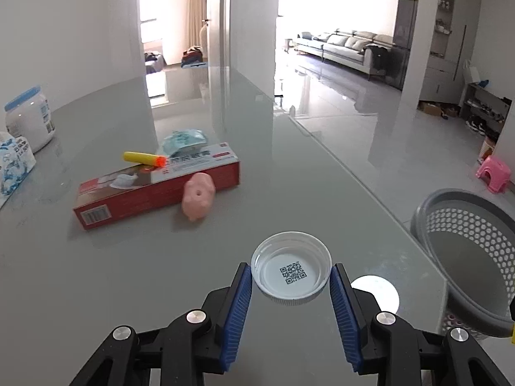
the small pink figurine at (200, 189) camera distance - 25.1 cm
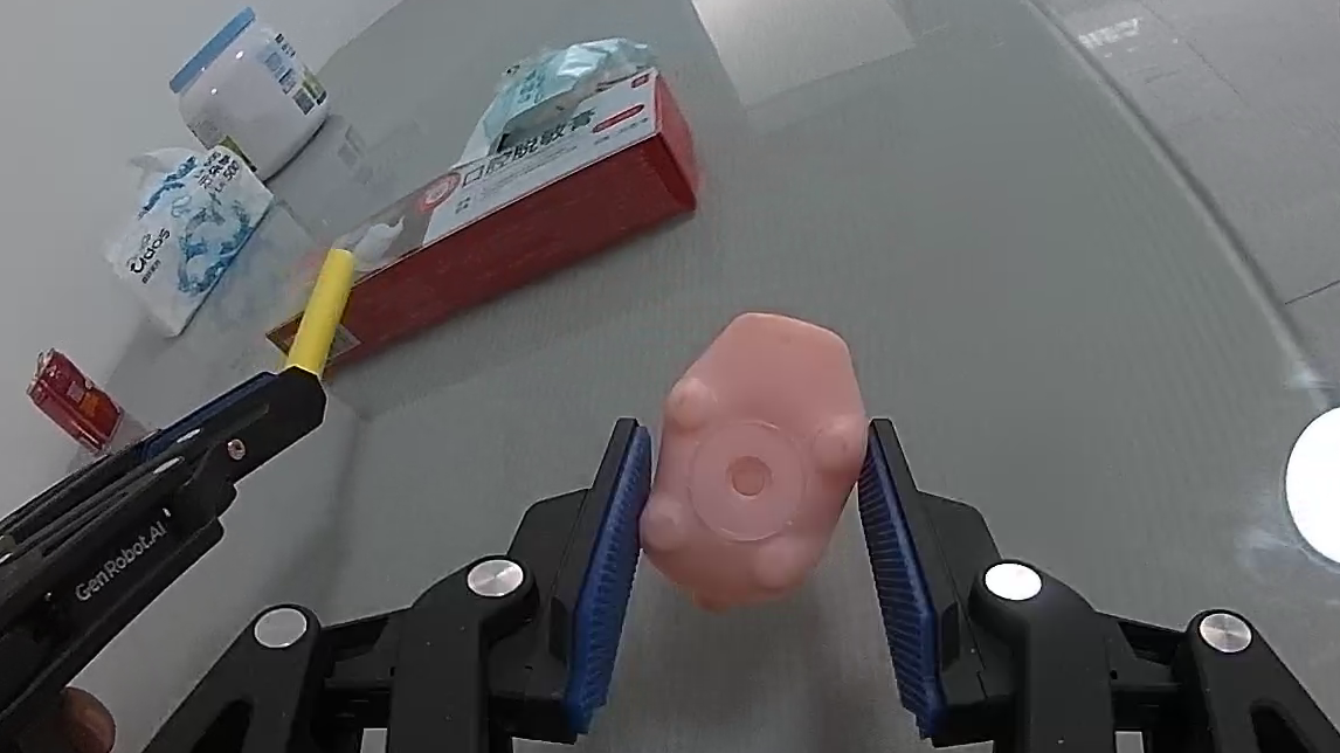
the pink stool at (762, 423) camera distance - 10.8 cm
